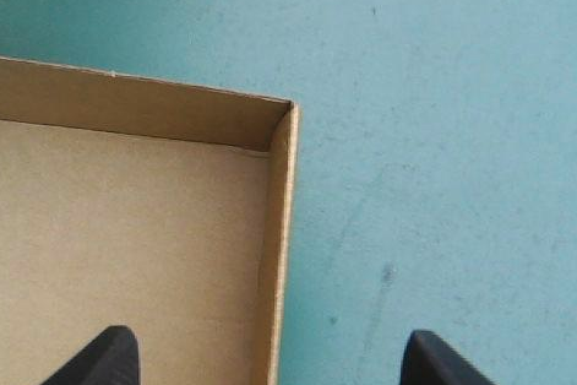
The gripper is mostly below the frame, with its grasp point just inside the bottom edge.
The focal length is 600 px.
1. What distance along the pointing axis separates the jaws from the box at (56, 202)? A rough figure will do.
8 in
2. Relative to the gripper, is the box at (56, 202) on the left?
Yes
